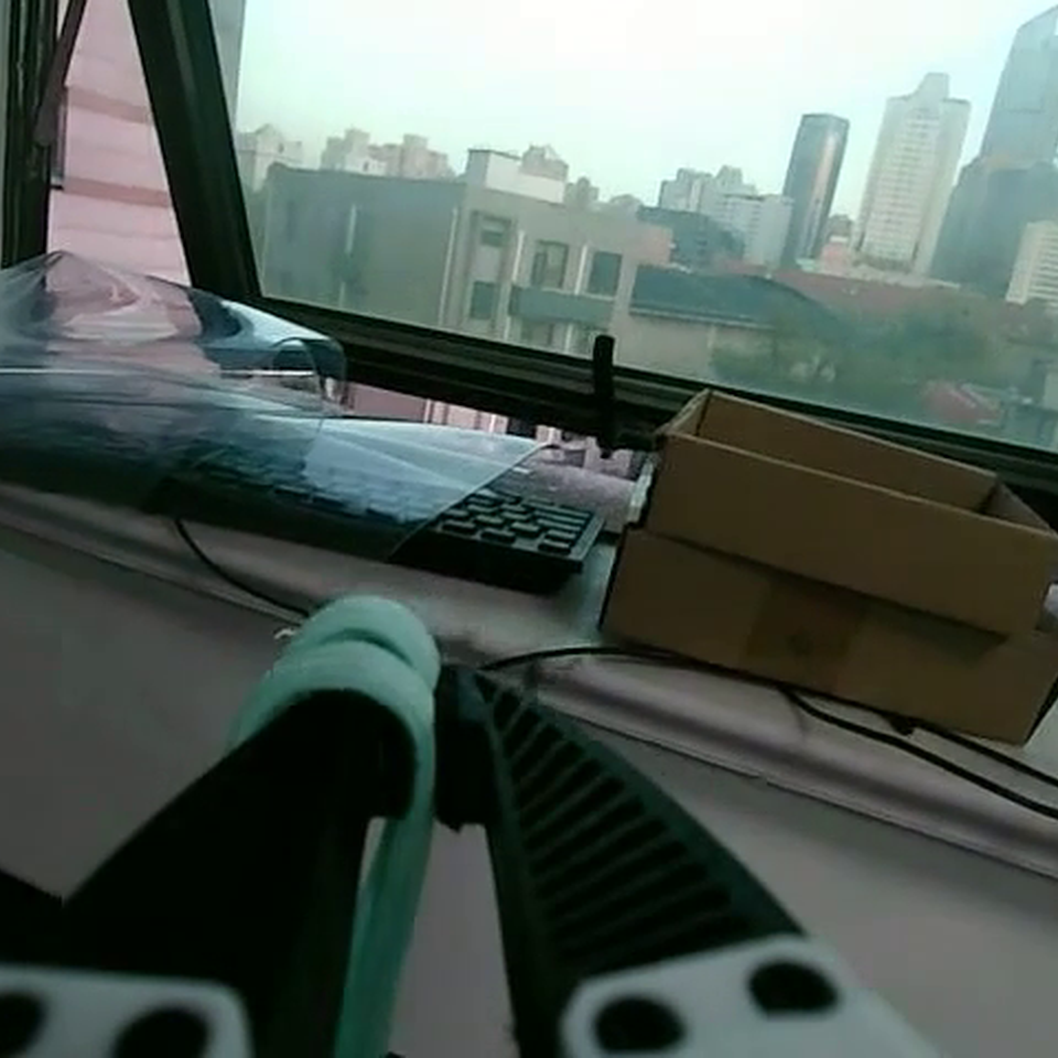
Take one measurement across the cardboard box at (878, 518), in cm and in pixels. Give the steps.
Real size ≈ 14.1 cm
Edge pixels: (662, 455), (1056, 570)
Size in the image = √((1056 - 662)² + (570 - 455)²) = 410 px
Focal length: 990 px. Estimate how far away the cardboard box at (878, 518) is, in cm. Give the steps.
Depth = focal length × real size / size in the image = 990 × 14.1 / 410 = 34.0 cm
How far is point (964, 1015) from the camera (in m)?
0.388
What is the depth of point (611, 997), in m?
0.077
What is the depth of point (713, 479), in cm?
36.3
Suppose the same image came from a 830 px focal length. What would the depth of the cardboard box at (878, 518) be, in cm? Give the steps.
Depth = focal length × real size / size in the image = 830 × 14.1 / 410 = 28.5 cm
